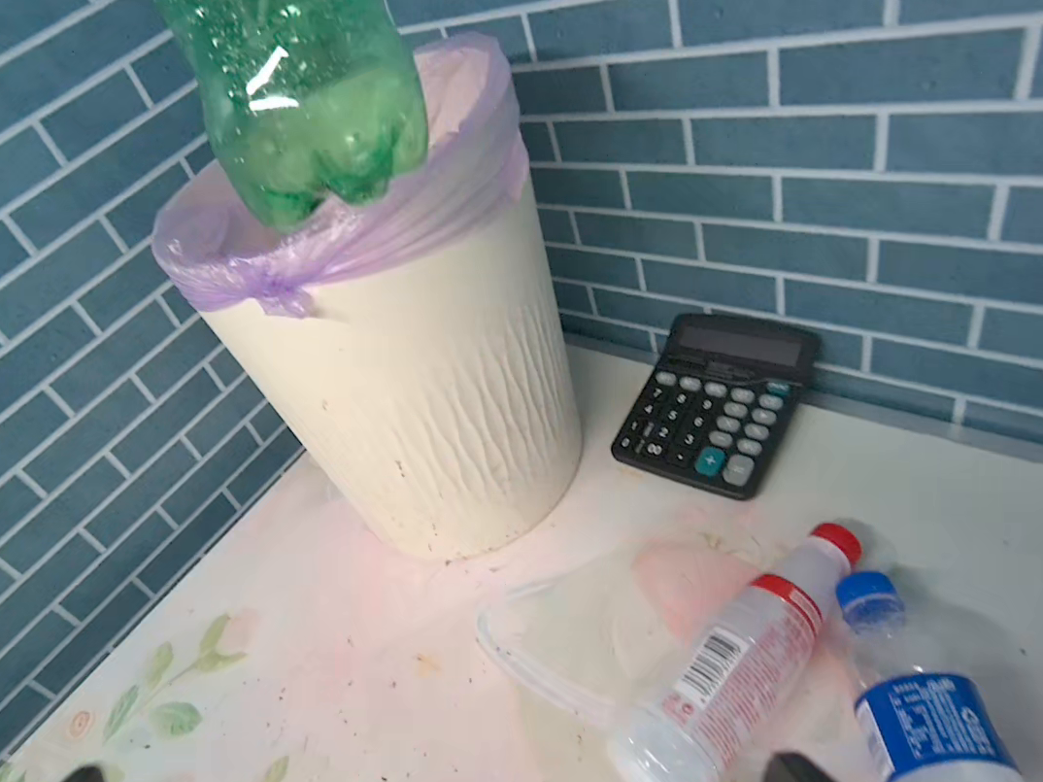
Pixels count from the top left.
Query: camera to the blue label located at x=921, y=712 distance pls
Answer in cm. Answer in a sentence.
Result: The blue label located at x=921, y=712 sits 31.9 centimeters from the camera.
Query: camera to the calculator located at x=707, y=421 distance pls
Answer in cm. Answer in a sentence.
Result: The calculator located at x=707, y=421 sits 53.1 centimeters from the camera.
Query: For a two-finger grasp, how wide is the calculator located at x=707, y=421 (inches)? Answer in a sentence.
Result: In reality, the calculator located at x=707, y=421 is 4.5 inches wide.
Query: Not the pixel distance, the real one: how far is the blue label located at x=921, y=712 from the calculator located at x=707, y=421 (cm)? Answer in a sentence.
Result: Taking depth into account, the blue label located at x=921, y=712 and the calculator located at x=707, y=421 are 24.9 centimeters apart.
